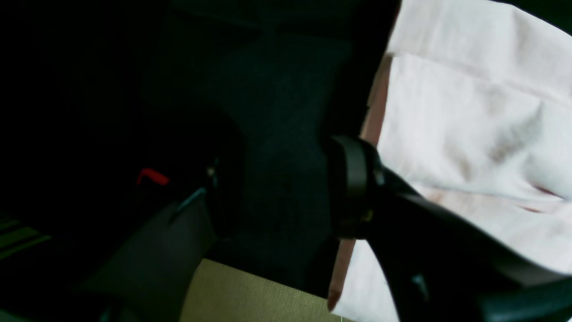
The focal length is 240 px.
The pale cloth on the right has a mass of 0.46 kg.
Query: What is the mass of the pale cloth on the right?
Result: 0.46 kg
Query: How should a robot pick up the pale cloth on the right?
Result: Pinch an edge gently and lift slowly.
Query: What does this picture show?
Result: Dark gripper fingers, blurry at the bottom of the view, hover over a very dark fabric and a rumpled whitish cloth with a brown edge, with a bit of tan surface showing below.
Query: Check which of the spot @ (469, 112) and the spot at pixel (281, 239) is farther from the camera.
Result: the spot at pixel (281, 239)
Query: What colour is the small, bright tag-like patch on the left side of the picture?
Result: The small patch is red.
